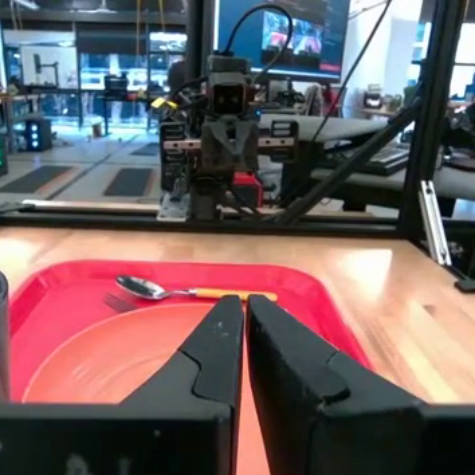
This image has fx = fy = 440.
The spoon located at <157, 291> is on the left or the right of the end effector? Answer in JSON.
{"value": "left"}
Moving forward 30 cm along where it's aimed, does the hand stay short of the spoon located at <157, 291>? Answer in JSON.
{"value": true}
